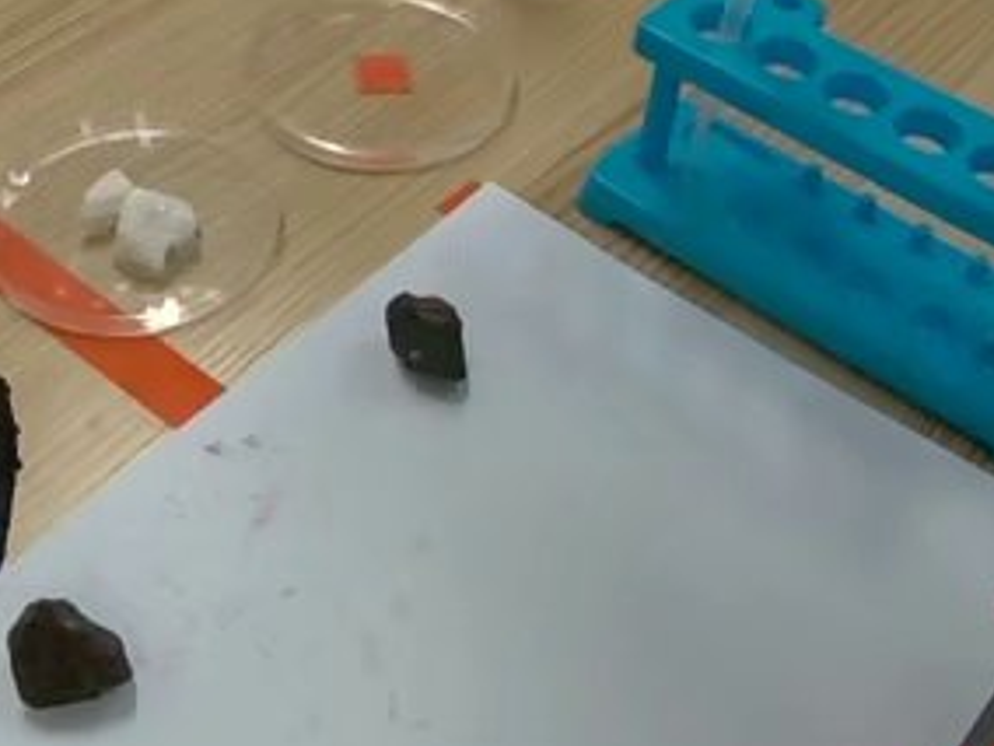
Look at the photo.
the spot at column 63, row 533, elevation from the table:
0.0 centimeters
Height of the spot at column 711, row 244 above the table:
1.5 centimeters
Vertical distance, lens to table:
30.3 centimeters
